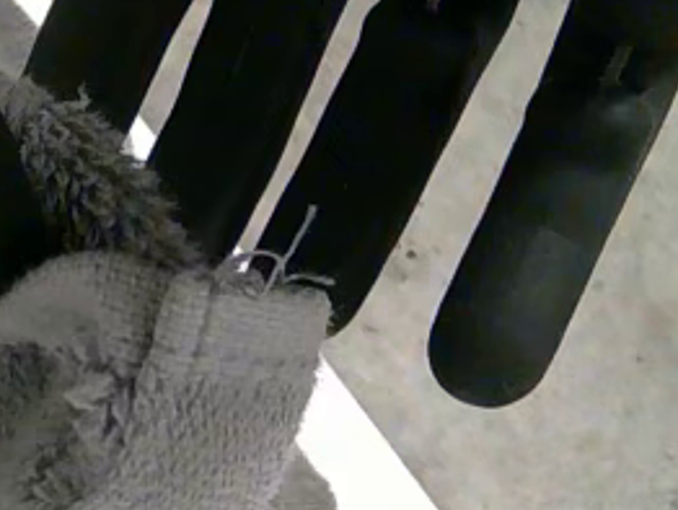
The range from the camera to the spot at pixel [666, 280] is 56.9 cm.
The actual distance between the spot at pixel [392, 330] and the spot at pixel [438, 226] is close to 6.5 cm.
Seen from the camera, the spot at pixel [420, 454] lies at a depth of 60.2 cm.
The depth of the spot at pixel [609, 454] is 57.7 cm.
